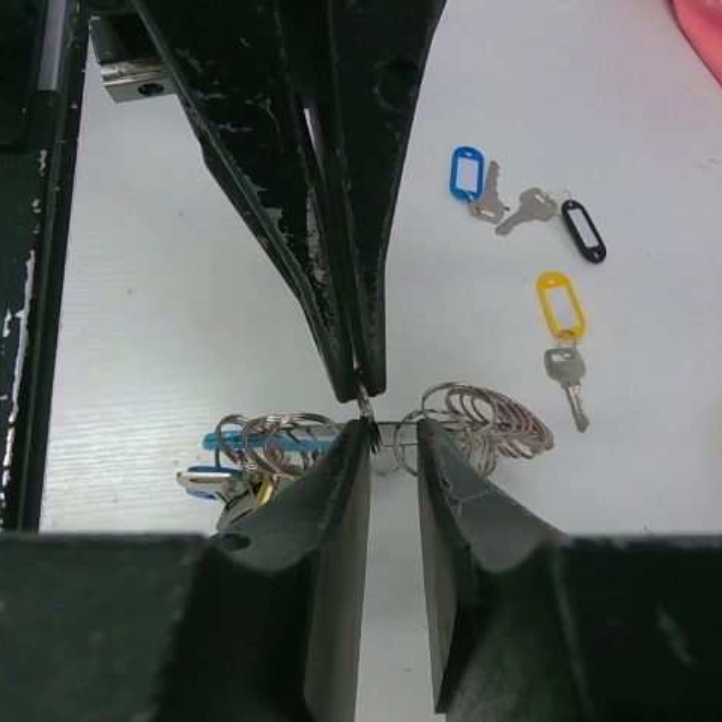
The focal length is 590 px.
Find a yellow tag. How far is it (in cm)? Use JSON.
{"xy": [554, 279], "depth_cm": 37.6}
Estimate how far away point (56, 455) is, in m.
0.276
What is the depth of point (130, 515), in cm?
27.2
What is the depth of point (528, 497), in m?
0.316
